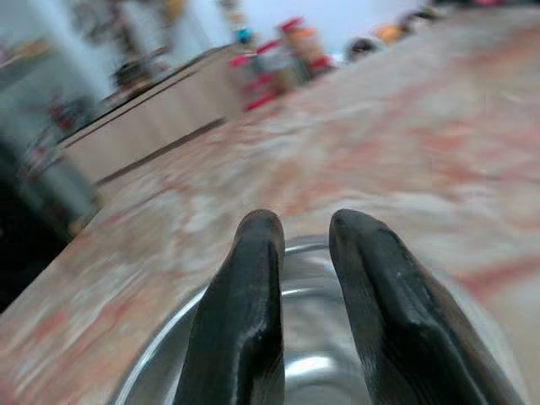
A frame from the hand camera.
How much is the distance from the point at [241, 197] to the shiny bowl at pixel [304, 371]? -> 29.0 cm
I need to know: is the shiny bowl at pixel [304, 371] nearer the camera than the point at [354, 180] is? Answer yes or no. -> yes
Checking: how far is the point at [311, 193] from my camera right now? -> 36.0 cm
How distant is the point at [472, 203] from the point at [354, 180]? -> 12.0 cm
